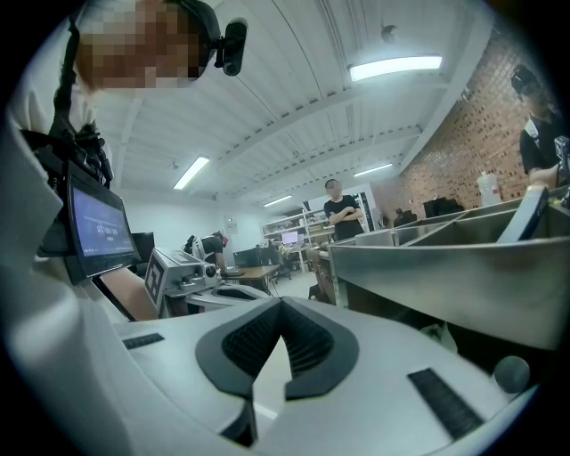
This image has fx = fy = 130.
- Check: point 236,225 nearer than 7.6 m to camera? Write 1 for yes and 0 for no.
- 1
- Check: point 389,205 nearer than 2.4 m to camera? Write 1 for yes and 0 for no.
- 0
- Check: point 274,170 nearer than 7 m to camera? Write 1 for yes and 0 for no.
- 1
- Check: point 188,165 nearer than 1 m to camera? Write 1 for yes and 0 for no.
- 0
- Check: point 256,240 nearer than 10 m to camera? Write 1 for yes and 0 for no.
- 1
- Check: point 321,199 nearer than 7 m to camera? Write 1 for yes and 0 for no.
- 1
